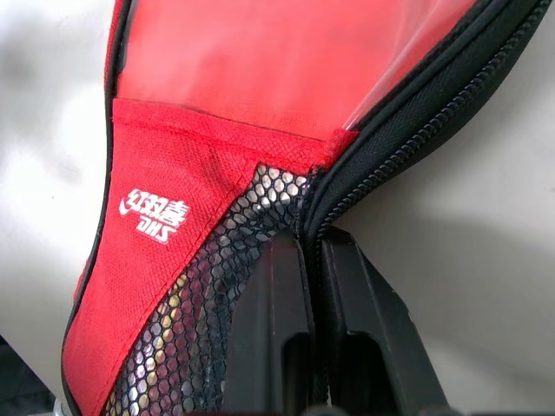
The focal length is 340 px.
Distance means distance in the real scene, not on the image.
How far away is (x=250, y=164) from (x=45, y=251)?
19.0 cm

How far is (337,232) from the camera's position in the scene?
82 mm

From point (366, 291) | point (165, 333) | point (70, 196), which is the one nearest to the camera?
point (366, 291)

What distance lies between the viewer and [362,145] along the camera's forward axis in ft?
0.25

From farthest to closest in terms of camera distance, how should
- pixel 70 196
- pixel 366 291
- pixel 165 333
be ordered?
pixel 70 196 → pixel 165 333 → pixel 366 291

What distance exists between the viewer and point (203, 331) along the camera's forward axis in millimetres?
99

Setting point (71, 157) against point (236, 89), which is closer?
point (236, 89)

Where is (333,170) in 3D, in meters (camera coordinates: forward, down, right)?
(0.079, -0.009, 0.013)

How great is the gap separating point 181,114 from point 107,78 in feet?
0.28

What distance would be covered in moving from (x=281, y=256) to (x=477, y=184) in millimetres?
58

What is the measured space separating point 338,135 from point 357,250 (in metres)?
0.03

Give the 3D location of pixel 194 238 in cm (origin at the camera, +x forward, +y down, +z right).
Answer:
(10.9, 1.0, -2.7)

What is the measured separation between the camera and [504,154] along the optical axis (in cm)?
8.9

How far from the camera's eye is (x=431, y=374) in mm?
56

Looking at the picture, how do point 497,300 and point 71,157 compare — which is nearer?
point 497,300

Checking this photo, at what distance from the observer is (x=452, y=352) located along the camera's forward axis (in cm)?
9.3

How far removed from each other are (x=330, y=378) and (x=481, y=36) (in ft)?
0.24

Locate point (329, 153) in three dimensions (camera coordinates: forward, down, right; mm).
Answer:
(84, -13, 13)

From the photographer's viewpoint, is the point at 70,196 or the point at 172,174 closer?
the point at 172,174

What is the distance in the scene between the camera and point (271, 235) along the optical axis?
0.09m

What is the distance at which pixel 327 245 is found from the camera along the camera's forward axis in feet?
0.26

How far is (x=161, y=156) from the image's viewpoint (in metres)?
0.13

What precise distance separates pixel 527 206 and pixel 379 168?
0.04 m
